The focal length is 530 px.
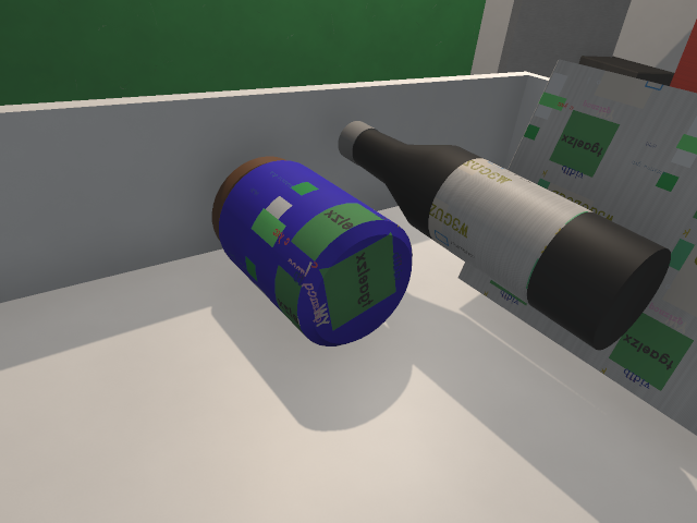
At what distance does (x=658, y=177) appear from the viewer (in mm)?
282

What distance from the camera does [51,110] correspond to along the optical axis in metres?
0.30

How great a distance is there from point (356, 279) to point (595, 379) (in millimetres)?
162

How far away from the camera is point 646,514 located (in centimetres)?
24.5

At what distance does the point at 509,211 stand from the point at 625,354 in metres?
0.10

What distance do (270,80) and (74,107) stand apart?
0.59 meters

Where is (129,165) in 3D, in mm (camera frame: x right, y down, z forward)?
(-140, -62, 337)

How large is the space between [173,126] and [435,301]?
0.702 feet

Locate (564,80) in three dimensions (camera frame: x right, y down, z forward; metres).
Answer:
(0.132, -0.111, 0.322)

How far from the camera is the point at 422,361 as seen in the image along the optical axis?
322 mm

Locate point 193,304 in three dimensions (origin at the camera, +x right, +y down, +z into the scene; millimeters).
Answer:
(-102, 28, 347)

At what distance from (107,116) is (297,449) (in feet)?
0.73

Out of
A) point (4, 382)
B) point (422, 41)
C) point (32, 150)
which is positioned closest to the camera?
point (4, 382)

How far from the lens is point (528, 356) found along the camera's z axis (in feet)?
1.10

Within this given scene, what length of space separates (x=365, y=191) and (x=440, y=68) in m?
0.58

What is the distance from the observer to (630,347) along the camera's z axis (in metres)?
0.29

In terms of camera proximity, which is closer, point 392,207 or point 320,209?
point 320,209

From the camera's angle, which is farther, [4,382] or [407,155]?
[407,155]

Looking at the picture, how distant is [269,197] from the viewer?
31.9cm

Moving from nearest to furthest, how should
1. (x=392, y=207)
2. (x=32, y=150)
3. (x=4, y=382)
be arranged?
(x=4, y=382) → (x=32, y=150) → (x=392, y=207)

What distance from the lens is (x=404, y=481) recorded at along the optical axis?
0.812 feet

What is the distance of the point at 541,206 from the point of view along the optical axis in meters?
0.28
